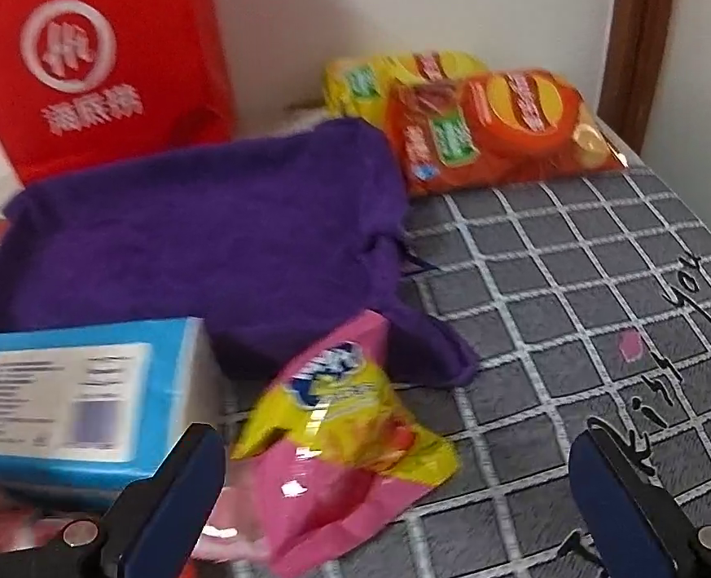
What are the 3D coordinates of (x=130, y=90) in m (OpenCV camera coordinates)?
(-0.194, -0.167, 0.373)

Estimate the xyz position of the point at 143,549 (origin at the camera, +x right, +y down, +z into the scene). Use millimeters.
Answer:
(-36, 42, 70)

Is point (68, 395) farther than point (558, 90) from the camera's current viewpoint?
No

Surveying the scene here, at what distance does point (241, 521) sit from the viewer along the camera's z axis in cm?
20.6

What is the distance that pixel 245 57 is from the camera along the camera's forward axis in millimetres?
491

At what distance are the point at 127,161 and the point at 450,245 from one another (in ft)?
0.954

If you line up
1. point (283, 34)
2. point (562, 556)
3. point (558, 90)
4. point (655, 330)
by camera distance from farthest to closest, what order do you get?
point (283, 34) > point (558, 90) > point (655, 330) > point (562, 556)

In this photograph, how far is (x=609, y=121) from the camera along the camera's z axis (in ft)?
1.920

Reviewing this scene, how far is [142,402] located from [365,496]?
0.363ft

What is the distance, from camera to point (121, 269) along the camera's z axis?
14.20 inches

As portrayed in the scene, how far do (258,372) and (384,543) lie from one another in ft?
0.397

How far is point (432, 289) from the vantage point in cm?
32.0

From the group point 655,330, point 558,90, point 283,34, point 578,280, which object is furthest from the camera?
point 283,34

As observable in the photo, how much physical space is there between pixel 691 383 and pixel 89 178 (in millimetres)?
499

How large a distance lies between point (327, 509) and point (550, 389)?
14.0cm

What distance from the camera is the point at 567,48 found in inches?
20.93

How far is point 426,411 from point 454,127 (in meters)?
0.226

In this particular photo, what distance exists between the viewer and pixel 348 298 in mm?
319

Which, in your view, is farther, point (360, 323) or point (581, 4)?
point (581, 4)

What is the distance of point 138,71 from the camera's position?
363 millimetres

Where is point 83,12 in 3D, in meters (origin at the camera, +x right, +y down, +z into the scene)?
(-0.220, -0.218, 0.311)

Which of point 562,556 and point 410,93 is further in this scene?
point 410,93

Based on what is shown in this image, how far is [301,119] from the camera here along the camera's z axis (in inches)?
19.69
